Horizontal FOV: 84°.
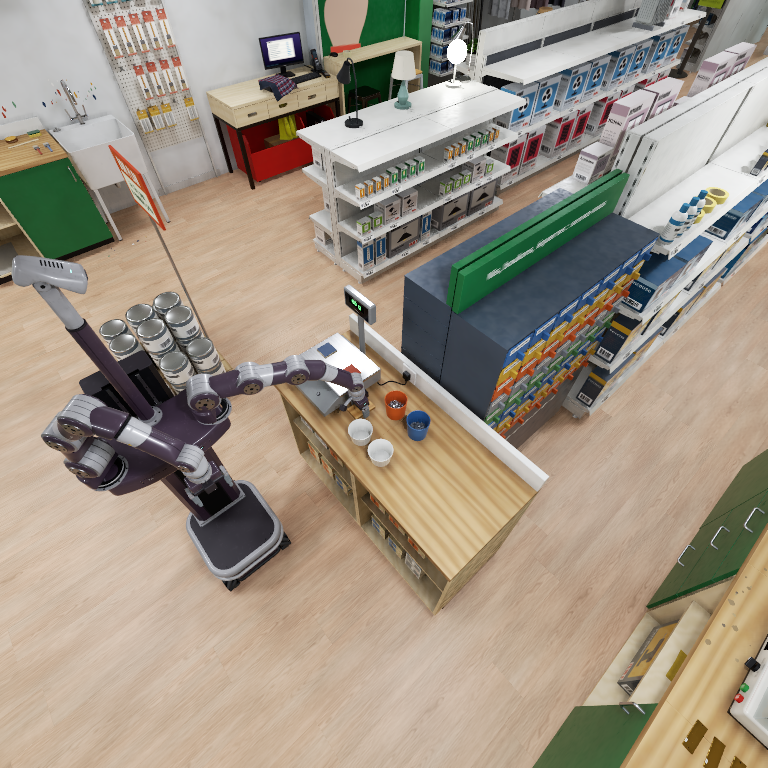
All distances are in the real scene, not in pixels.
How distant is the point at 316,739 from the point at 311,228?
13.337ft

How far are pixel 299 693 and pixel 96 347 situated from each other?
5.895 ft

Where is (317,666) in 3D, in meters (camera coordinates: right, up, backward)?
(-0.323, -1.372, -2.059)

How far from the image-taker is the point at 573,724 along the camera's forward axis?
1.744 m

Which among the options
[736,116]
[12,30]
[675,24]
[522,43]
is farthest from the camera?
[675,24]

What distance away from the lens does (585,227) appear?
73.49 inches

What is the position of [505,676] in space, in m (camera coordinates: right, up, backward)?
(0.583, -1.403, -2.033)

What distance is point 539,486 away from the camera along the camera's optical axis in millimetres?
1644

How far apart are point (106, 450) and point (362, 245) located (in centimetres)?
267.3

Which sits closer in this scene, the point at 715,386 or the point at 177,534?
the point at 177,534

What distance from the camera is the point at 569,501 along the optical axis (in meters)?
2.569

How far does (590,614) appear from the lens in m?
2.195

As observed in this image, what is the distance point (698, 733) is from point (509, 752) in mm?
957

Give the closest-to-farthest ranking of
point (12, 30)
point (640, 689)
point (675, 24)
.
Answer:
point (640, 689), point (12, 30), point (675, 24)

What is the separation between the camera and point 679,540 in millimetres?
2426

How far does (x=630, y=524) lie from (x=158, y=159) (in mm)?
5438

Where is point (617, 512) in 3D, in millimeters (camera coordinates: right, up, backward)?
(1392, -766, -2527)

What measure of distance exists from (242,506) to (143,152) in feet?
13.504

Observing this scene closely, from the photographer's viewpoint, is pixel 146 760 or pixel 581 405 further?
pixel 581 405

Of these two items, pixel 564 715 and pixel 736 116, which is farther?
pixel 736 116

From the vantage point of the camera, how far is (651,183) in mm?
2038

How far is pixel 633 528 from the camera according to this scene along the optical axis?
2.468 meters

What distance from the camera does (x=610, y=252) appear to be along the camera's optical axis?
5.877ft
